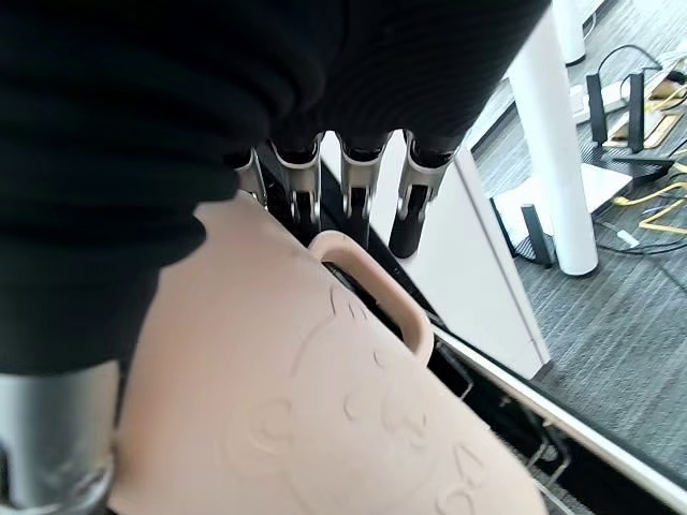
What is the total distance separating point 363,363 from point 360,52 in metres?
0.061

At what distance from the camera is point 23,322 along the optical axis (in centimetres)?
4.5

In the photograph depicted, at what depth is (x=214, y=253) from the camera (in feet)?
0.262

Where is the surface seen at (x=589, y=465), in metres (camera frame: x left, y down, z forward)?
(-0.098, 0.070, 0.124)

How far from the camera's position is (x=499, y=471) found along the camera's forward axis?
72 mm

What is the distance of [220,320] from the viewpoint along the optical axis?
0.076 meters

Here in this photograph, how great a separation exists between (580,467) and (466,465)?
0.092 meters

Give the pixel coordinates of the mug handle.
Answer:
(376, 290)

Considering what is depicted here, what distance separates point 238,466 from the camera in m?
0.067

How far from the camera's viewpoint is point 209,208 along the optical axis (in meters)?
0.082

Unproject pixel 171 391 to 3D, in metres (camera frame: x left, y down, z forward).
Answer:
(0.032, 0.024, 0.069)

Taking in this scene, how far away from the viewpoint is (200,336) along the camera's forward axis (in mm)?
74

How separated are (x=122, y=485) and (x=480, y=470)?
72 mm

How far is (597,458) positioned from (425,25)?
15.3cm

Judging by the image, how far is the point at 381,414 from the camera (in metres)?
0.073

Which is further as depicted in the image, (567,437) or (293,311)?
(567,437)

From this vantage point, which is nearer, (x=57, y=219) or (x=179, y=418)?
(x=57, y=219)

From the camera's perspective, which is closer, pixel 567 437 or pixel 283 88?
pixel 283 88
